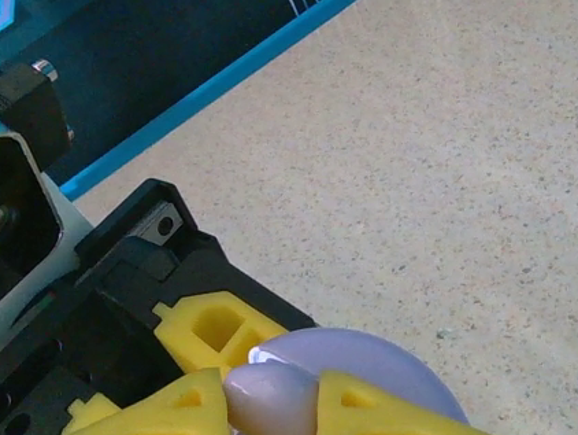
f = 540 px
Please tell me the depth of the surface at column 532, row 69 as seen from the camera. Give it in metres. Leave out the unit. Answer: 0.495
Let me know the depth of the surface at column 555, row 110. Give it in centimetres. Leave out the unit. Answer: 45.0
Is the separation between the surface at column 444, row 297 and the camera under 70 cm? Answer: yes
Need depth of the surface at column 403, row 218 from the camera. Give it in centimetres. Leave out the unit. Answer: 44.0
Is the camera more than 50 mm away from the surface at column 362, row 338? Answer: yes
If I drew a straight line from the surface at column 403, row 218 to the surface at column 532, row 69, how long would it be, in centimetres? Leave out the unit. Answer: 19.6
